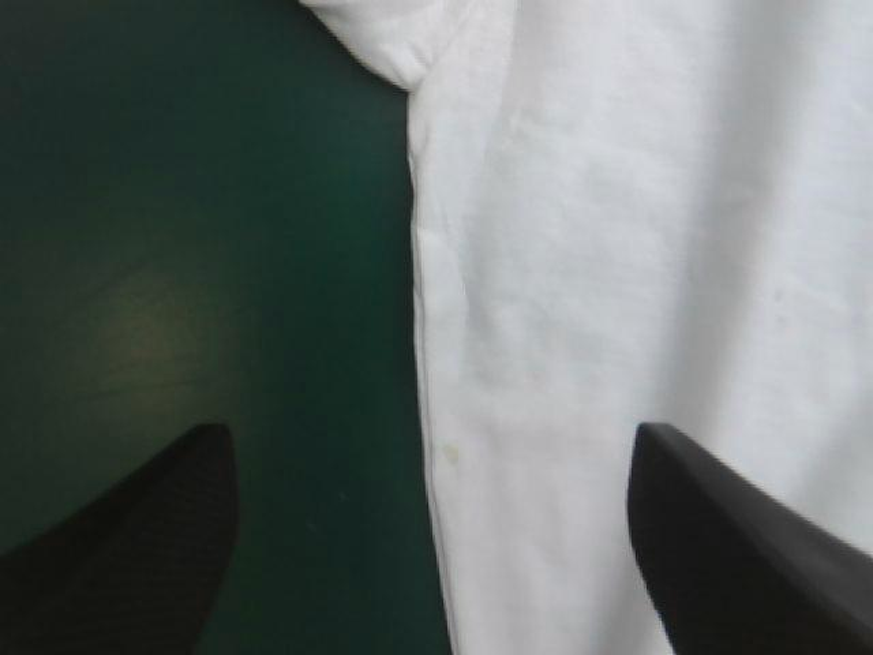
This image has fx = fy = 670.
How far across, left or right, is the T-shirt at pixel (644,173) from the jaws?
=> 0.057 m to the right
Along the approach direction, how far is the T-shirt at pixel (644,173) past the fingertips?
=> 0.081 m
